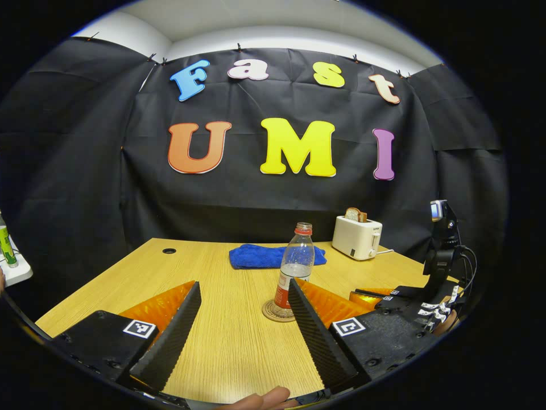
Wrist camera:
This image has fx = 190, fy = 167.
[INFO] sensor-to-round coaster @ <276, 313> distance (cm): 30.5
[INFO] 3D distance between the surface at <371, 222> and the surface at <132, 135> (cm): 114.3
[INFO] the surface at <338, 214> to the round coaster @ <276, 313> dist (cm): 63.2
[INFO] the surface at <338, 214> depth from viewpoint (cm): 82.7
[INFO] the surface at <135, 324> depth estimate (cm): 5.2
